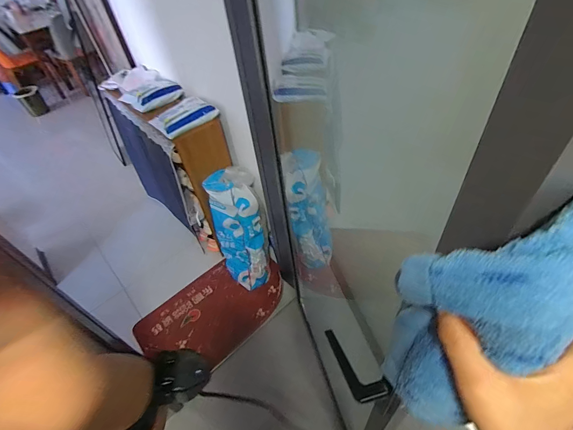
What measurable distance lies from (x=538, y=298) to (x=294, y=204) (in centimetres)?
134.8

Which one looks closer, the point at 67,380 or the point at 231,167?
the point at 67,380

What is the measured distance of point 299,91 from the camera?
1304 millimetres

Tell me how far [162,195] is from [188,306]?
2.867 ft

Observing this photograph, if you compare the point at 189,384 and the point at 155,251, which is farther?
the point at 155,251

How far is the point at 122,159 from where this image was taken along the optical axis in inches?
96.75

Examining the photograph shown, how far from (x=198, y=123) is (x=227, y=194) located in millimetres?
332

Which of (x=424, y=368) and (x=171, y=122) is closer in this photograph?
(x=424, y=368)

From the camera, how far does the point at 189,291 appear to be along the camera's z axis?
5.561ft

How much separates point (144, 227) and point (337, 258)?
4.335 ft

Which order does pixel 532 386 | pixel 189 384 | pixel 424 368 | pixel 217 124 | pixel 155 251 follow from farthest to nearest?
pixel 155 251 → pixel 217 124 → pixel 189 384 → pixel 424 368 → pixel 532 386

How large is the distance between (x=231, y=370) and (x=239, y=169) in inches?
38.04

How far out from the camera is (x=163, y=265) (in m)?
2.094

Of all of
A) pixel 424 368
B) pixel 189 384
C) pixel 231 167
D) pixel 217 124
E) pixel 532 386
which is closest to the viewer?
pixel 532 386

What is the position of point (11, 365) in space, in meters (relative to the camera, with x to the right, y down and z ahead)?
(-0.108, 0.059, 0.122)

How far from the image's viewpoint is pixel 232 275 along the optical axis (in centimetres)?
171.6

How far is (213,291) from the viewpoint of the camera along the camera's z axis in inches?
66.36

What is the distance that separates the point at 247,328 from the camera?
1.567 meters

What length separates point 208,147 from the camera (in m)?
1.455

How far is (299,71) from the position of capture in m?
1.434

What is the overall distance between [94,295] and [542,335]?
6.492ft

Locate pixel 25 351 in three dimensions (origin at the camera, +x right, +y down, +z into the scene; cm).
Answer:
(-10.5, 5.5, 12.5)

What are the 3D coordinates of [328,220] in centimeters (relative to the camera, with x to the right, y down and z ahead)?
(25.6, 3.5, 191.3)
